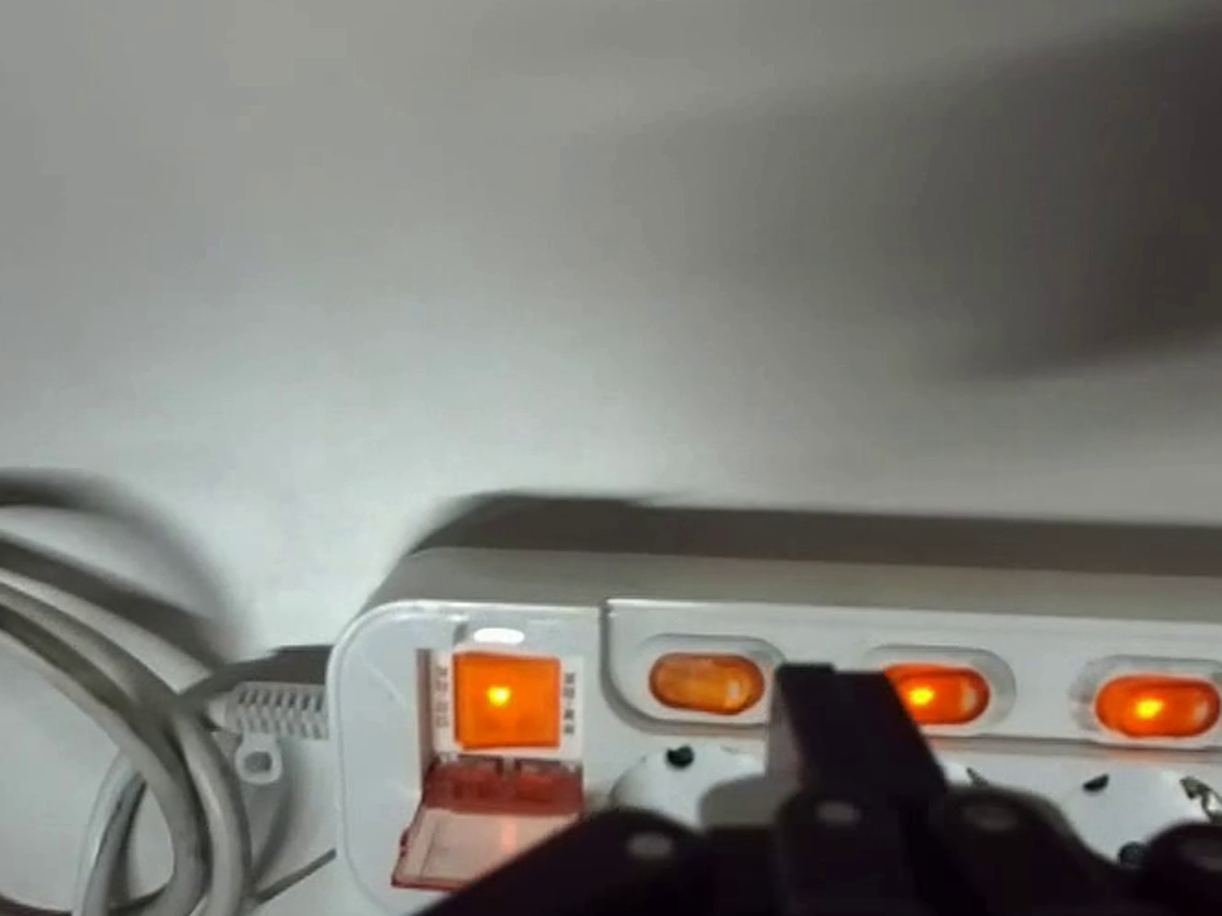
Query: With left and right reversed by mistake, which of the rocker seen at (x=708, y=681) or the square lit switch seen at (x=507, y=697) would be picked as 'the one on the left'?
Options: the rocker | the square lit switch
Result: the rocker
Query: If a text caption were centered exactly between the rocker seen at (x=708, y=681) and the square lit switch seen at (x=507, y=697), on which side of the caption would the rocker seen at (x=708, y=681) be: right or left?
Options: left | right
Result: right
